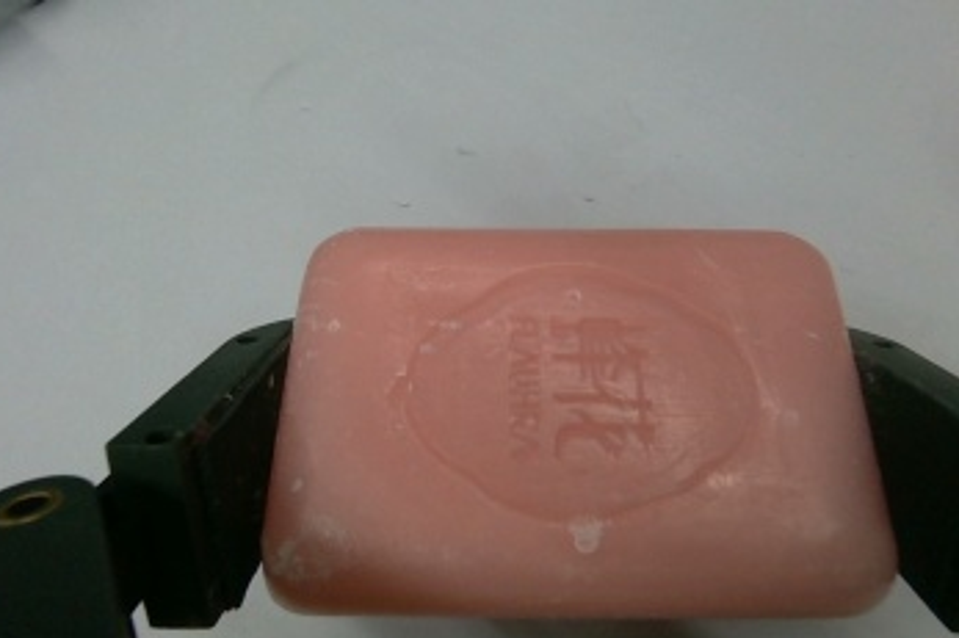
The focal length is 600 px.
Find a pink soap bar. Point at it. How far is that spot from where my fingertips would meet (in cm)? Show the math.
Where the fingertips would meet: at (551, 377), depth ≈ 11.2 cm
Pink soap bar: at (576, 446), depth ≈ 7.3 cm
Forward = object depth - fingertip depth = 7.3 - 11.2 = -3.9 cm
Right of the fingertips ≈ 0.0 cm
Down from the fingertips ≈ 0.6 cm
Straight-line distance = √(forward² + right² + down²) = √((-3.9)² + 0.0² + 0.6²) = 3.9 cm
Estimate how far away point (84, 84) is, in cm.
19.4
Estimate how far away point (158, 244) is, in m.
0.161
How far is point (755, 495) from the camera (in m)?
0.071
